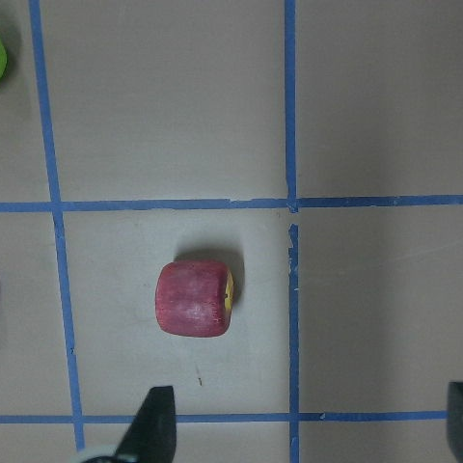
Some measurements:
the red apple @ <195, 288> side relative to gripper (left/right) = left
